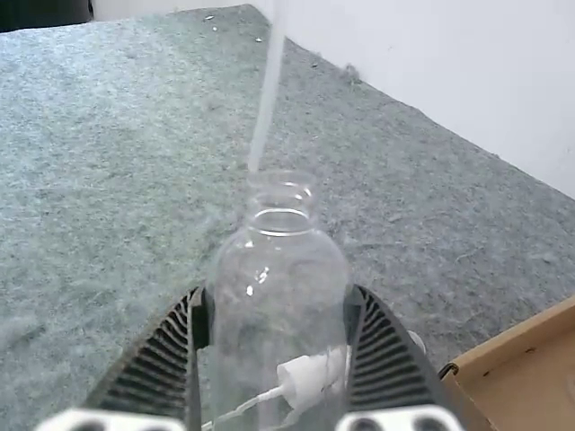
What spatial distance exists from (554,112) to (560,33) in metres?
0.065

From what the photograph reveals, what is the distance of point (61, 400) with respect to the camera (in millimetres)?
203

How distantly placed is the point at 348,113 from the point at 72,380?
1.080 ft

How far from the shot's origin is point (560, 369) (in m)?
0.256

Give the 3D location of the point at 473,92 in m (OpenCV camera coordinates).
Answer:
(0.175, -0.122, 0.400)

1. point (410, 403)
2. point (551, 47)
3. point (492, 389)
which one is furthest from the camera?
point (551, 47)

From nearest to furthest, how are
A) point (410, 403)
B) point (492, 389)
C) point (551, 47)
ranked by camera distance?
point (410, 403), point (492, 389), point (551, 47)

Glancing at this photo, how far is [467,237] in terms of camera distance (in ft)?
1.042

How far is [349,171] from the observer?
1.148ft

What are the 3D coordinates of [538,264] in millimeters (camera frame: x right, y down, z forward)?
(186, 37, 311)

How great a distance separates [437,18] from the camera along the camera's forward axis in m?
0.400

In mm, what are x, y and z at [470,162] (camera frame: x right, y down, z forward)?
(169, -52, 392)

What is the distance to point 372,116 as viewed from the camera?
1.380ft

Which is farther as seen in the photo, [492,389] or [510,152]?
[510,152]

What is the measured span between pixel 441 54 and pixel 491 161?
11.8 centimetres

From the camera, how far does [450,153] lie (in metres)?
0.397

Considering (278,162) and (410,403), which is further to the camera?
(278,162)

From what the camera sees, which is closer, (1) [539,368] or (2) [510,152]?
(1) [539,368]

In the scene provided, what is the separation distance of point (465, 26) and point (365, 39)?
4.56 inches

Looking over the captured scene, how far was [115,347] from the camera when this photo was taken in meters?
0.225

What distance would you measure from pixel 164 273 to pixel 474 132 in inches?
12.94

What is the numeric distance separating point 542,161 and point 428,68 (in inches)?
5.68

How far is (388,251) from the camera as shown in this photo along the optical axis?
29.4cm
